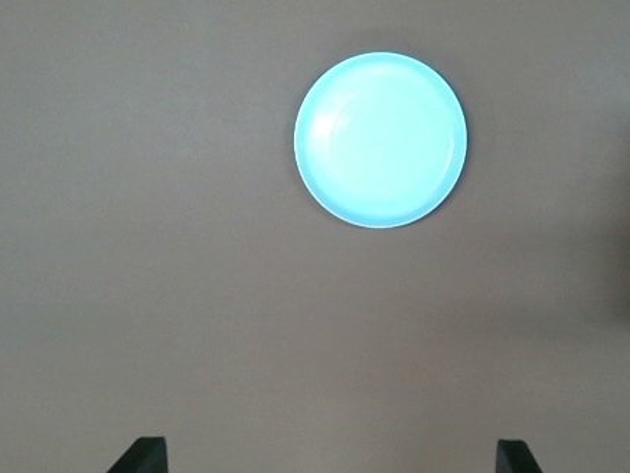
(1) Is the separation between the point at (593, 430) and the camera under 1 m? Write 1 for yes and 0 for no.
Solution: 1
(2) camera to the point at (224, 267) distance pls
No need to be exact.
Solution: The point at (224, 267) sits about 0.66 m away.
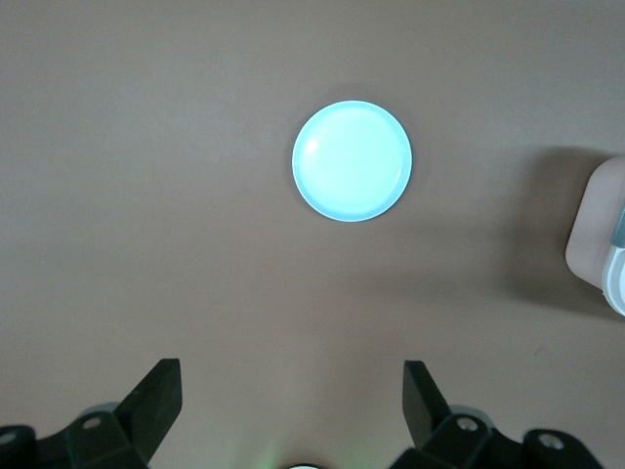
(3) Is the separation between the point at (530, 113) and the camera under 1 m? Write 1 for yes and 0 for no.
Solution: 1
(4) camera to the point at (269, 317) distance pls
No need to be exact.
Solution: The point at (269, 317) sits about 0.66 m away.
